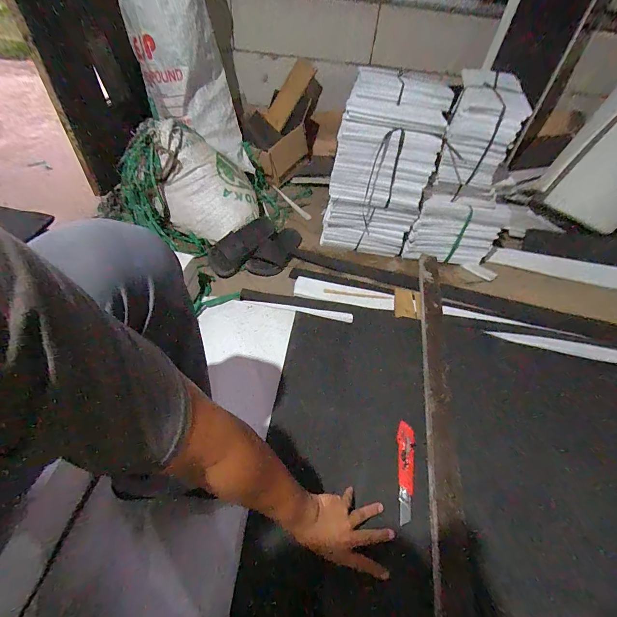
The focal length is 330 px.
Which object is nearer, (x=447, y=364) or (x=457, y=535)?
(x=457, y=535)

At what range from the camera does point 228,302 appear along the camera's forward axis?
912 mm

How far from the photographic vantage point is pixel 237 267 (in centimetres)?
103.8

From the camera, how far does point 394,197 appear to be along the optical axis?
0.976 meters

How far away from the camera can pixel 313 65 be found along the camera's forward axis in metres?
1.150

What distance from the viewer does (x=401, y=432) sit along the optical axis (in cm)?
65.4

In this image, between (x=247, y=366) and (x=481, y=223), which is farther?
(x=481, y=223)

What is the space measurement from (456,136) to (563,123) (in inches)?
28.38

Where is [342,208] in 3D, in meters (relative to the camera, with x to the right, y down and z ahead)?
(0.105, -0.314, 1.020)

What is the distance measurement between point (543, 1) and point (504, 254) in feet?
2.456

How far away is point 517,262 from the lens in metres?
1.143

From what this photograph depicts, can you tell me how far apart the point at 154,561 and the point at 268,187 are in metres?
1.175

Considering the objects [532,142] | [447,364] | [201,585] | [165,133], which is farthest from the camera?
[532,142]

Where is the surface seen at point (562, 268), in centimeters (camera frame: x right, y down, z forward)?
(85.9, -13.5, 110.2)

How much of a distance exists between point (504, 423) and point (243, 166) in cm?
116.6

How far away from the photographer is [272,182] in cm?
129.0

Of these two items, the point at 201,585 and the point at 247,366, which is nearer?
the point at 201,585

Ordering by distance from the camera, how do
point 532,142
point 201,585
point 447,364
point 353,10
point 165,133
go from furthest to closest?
1. point 532,142
2. point 353,10
3. point 165,133
4. point 447,364
5. point 201,585

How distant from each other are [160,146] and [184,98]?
20.6 cm

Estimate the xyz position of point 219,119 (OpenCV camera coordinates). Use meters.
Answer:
(-0.302, -0.639, 1.103)

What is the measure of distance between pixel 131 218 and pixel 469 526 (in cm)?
118.8

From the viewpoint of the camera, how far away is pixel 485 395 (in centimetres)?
67.6

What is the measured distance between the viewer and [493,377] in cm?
70.1
